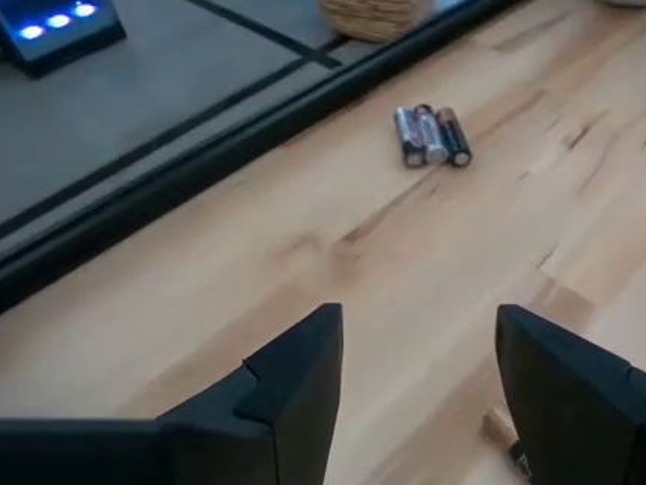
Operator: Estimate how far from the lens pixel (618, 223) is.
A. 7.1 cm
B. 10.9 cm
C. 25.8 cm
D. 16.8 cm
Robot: C. 25.8 cm
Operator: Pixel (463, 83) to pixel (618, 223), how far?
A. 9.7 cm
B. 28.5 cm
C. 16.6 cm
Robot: C. 16.6 cm
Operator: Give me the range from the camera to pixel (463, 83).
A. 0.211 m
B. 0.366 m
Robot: B. 0.366 m
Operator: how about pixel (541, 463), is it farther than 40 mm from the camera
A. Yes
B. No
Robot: A. Yes
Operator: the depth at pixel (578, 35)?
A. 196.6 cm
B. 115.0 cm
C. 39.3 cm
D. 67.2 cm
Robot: C. 39.3 cm
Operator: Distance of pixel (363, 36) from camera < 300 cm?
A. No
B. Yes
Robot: B. Yes
